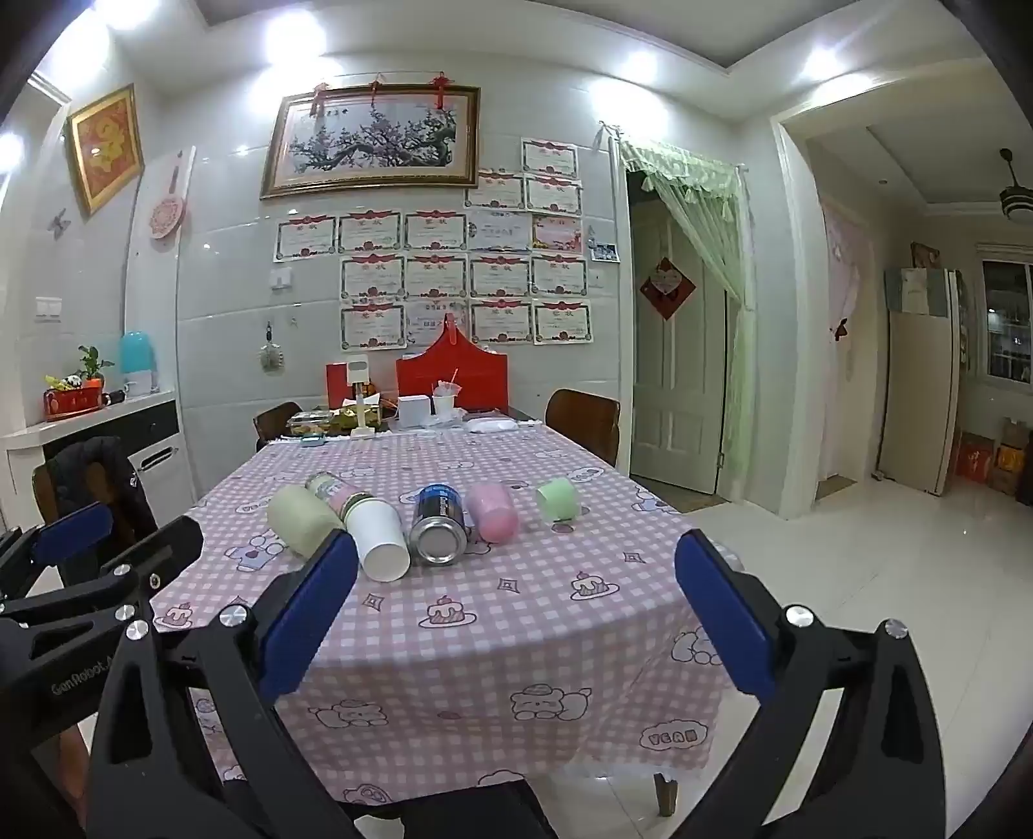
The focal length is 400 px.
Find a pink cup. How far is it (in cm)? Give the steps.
Location: (489, 502)
Endpoints: (481, 483), (505, 542)
Apparent size = √((505 − 481)² + (542 − 483)²) = 64 px
Physical size ≈ 8.5 cm
Depth = focal length × physical size / apparent size = 400 × 8.5 / 64 = 53.1 cm
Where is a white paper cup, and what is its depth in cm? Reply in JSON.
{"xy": [374, 525], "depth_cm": 41.5}
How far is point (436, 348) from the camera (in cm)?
141.6
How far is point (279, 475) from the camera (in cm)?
73.5
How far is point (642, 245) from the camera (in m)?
2.48
